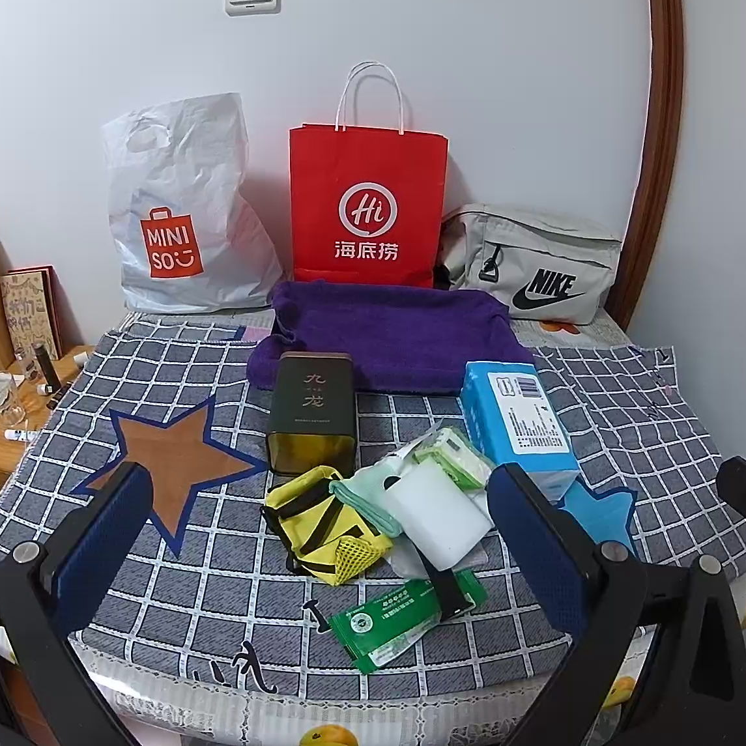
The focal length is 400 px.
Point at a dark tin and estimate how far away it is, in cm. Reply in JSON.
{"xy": [311, 413], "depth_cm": 35.6}
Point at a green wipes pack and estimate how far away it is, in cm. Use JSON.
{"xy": [396, 616], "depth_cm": 25.6}
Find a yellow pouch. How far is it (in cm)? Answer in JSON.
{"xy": [324, 528], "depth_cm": 30.4}
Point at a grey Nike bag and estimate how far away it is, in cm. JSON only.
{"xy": [535, 263], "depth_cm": 57.3}
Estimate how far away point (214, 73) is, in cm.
53.4
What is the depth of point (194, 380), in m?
0.48
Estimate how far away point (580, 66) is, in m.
0.48
